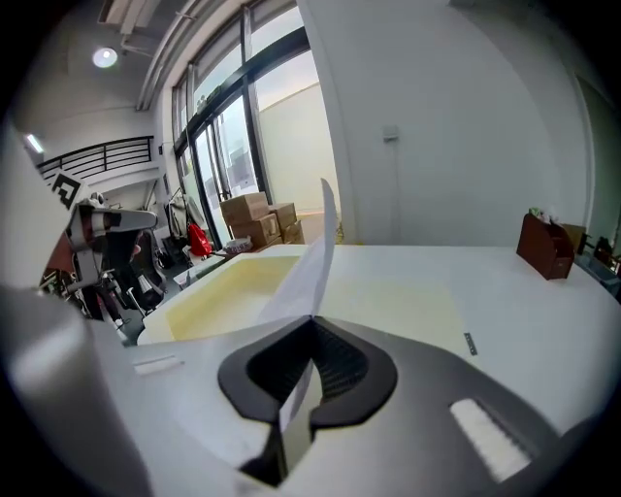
Say how much deeper the point at [180, 251] sits than the point at [182, 279].
A. 102.9 cm
B. 63.4 cm
C. 167.1 cm
D. 39.1 cm
Answer:
C. 167.1 cm
What's the range from the camera to the point at [349, 304]?
A. 16.6 cm
B. 24.7 cm
Answer:
B. 24.7 cm
Report the depth value at the point at [298, 165].
A. 67.0 cm
B. 134.2 cm
Answer:
B. 134.2 cm
